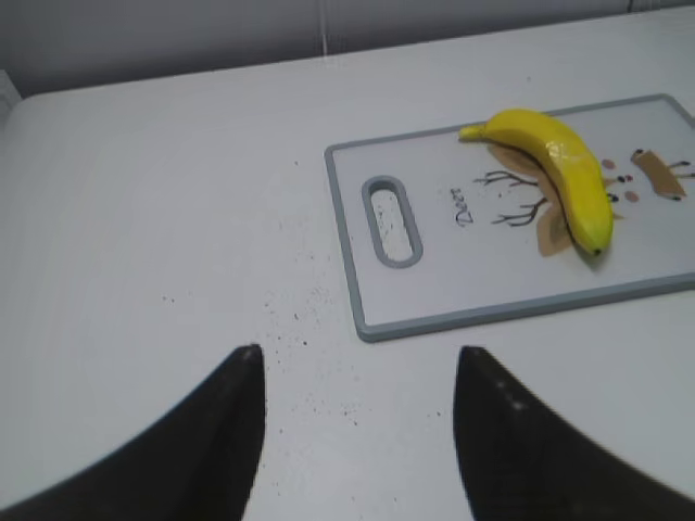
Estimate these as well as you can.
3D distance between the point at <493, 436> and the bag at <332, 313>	not in frame
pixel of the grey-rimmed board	<509, 316>
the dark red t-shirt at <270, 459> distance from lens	not in the image
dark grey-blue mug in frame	no
